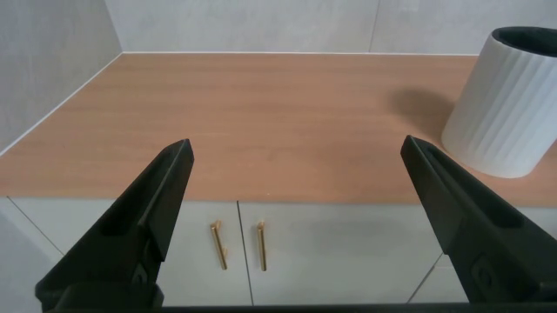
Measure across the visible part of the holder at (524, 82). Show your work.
Real size ≈ 23.8 cm
Edges: (482, 171), (550, 28)
Apparent size = √((550 − 482)² + (171 − 28)²) = 158 px
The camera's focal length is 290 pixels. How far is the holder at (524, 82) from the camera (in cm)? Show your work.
Distance = focal length × real size / apparent size = 290 × 23.8 / 158 = 43.7 cm
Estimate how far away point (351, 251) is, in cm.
56.9
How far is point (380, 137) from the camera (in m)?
0.550
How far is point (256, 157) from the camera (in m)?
0.501
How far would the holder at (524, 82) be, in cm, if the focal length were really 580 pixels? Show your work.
Distance = focal length × real size / apparent size = 580 × 23.8 / 158 = 87.4 cm
